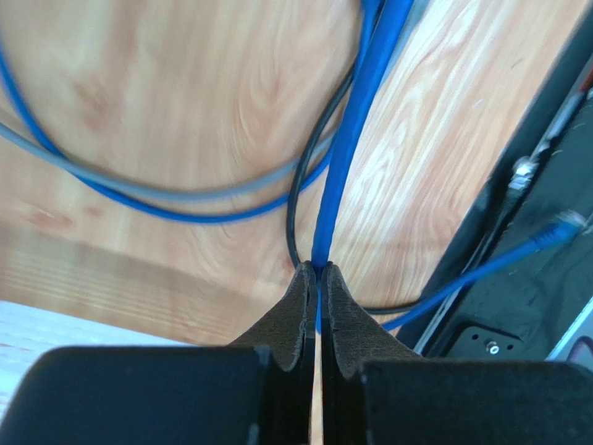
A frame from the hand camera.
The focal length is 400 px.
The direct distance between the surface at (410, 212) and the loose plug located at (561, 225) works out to 12.8 cm.
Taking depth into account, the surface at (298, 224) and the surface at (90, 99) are 15.5 cm apart.
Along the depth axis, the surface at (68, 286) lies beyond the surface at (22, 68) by 5.8 cm.
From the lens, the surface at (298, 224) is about 29.8 cm away.
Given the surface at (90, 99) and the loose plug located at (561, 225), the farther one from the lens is the loose plug located at (561, 225).
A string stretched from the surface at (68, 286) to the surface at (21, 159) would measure 9.5 cm.
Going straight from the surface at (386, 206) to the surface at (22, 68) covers 24.7 cm.
